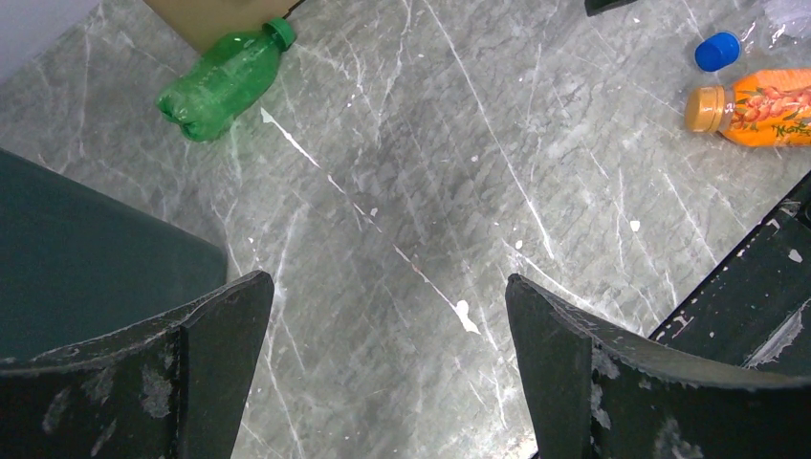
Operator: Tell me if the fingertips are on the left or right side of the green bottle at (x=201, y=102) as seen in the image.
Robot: right
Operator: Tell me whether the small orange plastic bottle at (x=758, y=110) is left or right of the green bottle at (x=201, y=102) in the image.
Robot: right
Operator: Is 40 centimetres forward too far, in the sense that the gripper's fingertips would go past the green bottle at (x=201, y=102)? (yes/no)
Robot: yes
